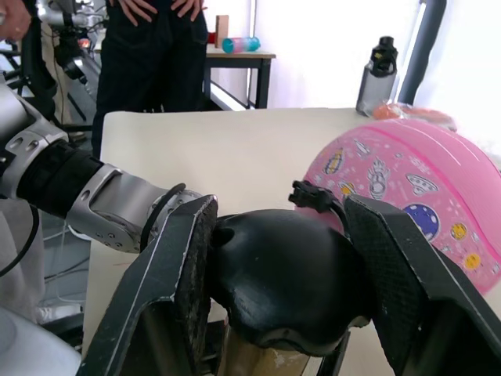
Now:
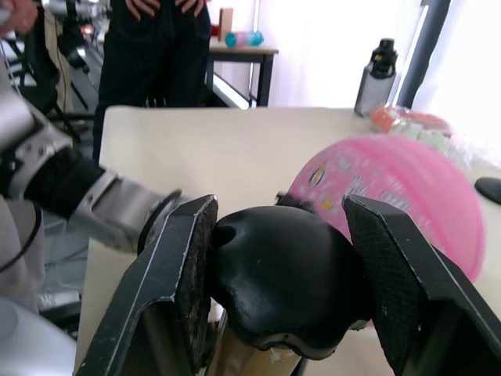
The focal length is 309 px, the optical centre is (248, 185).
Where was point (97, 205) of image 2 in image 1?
[95, 201]
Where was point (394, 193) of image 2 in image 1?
[419, 176]
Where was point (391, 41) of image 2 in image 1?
[391, 39]
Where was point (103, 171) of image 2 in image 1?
[101, 164]
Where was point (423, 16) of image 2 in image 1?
[420, 13]
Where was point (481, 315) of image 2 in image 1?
on the gripper
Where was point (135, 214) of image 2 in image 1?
[137, 209]
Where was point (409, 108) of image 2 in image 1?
[411, 105]
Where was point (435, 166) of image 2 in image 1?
[460, 147]
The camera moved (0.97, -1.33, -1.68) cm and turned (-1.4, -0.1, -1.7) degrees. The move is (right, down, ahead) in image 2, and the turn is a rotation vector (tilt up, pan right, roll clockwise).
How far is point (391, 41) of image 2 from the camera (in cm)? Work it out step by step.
Same point in image 1: (391, 39)
Lens distortion: small
Without the rotation = (391, 39) rotated by (1.4, 0.1, 1.7) degrees = (398, 34)
Disparity in x = 398 - 391 = 7 px, too small to triangulate
Depth by eye: about 78.8 cm
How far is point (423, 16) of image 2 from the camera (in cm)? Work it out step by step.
Same point in image 1: (420, 13)
Lens distortion: small
Without the rotation = (420, 13) rotated by (1.4, 0.1, 1.7) degrees = (428, 8)
Disparity in y = 8 - 16 = -8 px, too small to triangulate
Depth by eye: about 91.5 cm
